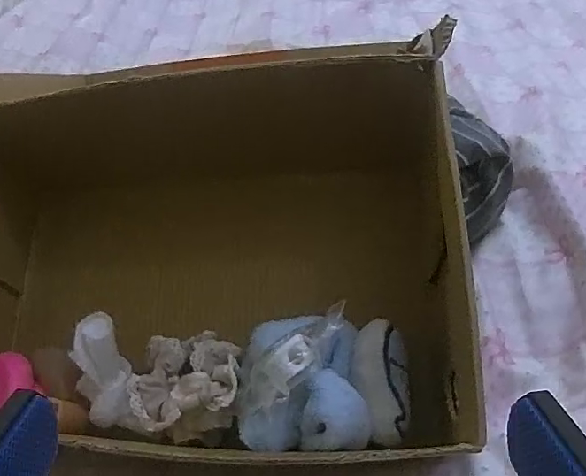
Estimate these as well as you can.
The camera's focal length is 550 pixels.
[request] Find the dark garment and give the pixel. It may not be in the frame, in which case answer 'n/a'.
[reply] (482, 168)
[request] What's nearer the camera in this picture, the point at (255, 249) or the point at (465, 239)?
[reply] The point at (465, 239).
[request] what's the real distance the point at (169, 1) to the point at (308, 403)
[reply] 75.9 centimetres.
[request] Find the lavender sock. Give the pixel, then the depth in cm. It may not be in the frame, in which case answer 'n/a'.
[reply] n/a
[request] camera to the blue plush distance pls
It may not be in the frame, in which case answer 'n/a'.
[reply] 22.9 centimetres.
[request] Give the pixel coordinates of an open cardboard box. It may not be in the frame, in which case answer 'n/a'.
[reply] (202, 123)
